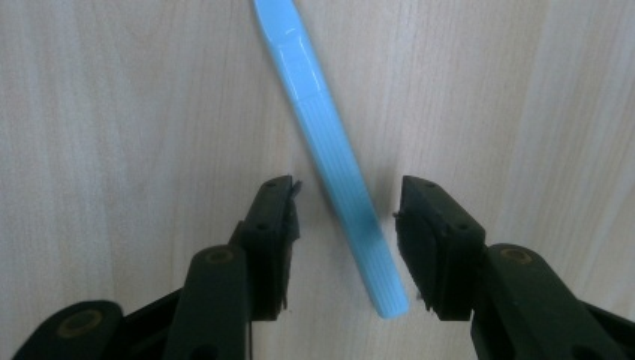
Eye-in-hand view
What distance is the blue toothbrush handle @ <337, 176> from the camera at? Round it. It's roughly 11 centimetres from the lens.
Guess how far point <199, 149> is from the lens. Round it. The camera is 11 centimetres from point <199, 149>.
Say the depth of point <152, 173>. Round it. The depth is 11 centimetres.
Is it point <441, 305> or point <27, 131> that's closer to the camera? It looks like point <441, 305> is nearer.
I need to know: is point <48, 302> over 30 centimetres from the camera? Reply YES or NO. NO.
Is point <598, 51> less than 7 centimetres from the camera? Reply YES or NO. NO.
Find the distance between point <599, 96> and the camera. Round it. It's 11 centimetres away.
